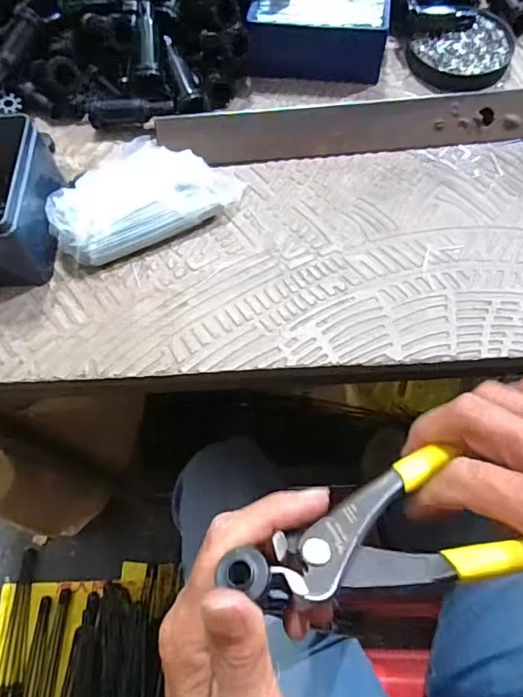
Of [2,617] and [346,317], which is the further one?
[2,617]

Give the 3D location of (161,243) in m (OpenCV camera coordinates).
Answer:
(-0.070, -0.074, 0.366)

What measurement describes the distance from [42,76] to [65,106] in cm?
2.6

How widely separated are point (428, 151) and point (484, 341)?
16.2 centimetres

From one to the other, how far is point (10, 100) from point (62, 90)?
47 mm

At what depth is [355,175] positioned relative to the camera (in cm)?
38.6

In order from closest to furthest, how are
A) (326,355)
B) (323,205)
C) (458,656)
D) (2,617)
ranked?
1. (326,355)
2. (323,205)
3. (458,656)
4. (2,617)

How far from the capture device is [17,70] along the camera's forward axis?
0.410 metres

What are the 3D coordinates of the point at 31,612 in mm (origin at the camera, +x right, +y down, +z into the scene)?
(-428, 490, 990)

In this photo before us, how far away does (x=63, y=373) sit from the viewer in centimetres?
33.3

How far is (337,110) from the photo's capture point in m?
0.394

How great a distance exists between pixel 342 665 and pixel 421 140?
1.452ft

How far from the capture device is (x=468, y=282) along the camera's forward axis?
1.131 feet

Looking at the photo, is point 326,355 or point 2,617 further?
point 2,617

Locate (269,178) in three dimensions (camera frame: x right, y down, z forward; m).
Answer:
(0.006, -0.128, 0.388)

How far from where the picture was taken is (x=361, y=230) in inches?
14.37

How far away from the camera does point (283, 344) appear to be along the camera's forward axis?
333mm

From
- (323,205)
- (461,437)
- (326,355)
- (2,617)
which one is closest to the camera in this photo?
(461,437)

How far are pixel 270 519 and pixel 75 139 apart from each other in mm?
352

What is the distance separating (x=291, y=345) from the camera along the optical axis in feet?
1.090

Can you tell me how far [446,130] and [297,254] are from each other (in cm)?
15.6

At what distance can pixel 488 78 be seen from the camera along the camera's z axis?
1.368 ft

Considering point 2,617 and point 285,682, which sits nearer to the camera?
point 285,682
